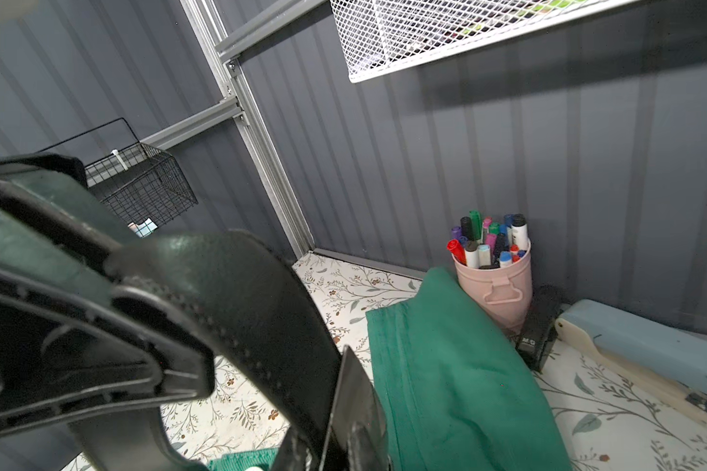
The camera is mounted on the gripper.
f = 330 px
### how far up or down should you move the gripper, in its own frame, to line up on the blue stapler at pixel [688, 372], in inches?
Down: 5.2 in.

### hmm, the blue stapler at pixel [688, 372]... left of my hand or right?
right

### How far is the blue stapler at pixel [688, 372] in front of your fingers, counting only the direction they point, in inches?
Roughly 6.3 in.

